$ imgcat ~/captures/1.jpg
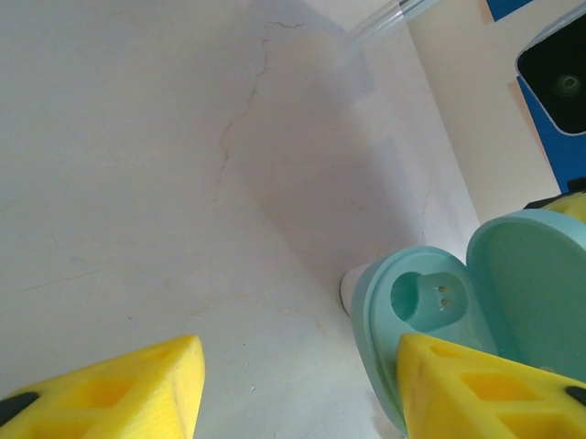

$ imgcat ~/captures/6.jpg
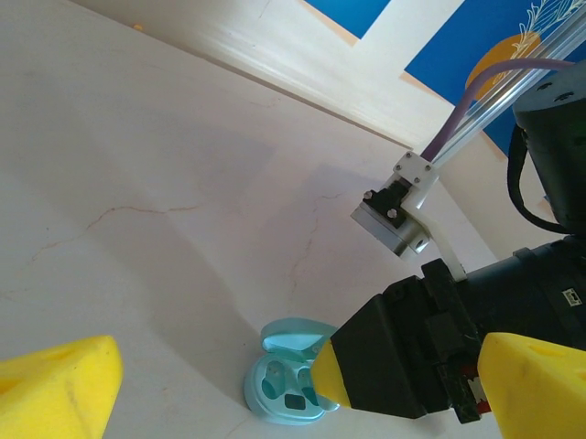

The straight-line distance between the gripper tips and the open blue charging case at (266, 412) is 6 inches.
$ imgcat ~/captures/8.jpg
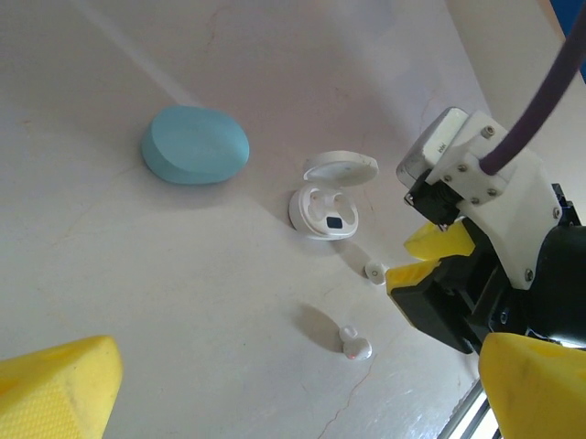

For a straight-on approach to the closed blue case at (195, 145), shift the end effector 2 inches to the left and 1 inch up.
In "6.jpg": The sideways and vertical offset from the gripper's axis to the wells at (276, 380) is 0 inches to the left and 5 inches down.
